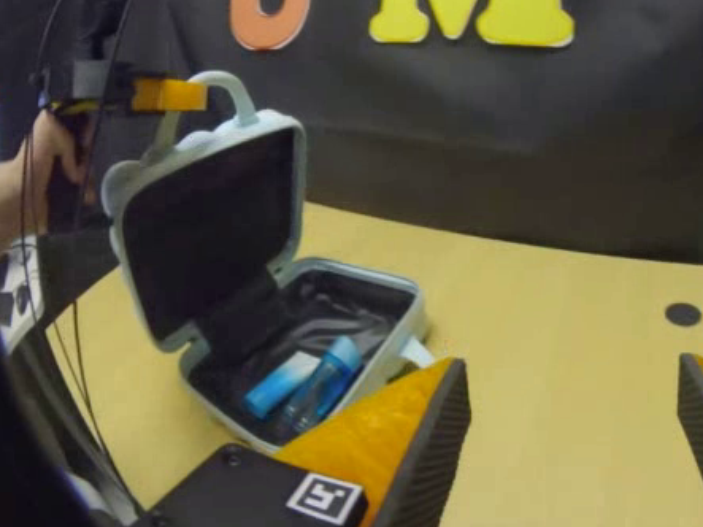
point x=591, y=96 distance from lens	68.6 cm.
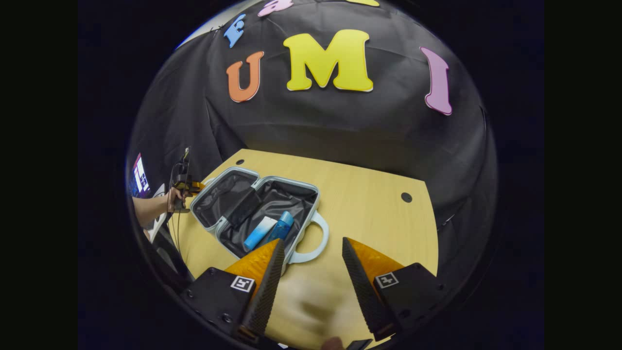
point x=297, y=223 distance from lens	43.5 cm.
